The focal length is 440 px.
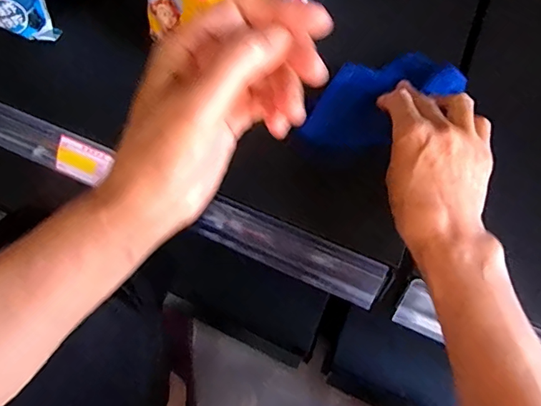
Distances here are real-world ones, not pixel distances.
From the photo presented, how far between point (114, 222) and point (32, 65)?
550 mm

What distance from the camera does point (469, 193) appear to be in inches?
13.36

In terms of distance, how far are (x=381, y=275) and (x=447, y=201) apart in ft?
0.309

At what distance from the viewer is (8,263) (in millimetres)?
250

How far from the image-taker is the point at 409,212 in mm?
342

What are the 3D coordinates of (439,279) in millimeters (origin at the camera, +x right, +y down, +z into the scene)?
(116, 50, 328)

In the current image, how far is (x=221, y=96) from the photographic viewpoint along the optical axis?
0.202 m

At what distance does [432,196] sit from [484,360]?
0.110 m

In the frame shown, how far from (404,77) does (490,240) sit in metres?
0.186

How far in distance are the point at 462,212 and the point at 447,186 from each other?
0.021 metres

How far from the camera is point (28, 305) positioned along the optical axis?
0.249m

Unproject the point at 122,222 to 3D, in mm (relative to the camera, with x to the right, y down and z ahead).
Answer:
(-76, 9, 225)

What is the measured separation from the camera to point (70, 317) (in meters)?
0.272

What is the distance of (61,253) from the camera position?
0.237m

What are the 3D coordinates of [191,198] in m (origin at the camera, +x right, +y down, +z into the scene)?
(-0.044, -0.004, 0.241)

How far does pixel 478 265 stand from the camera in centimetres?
31.9

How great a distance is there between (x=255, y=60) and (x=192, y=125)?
0.139 ft

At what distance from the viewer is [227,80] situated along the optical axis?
199 mm
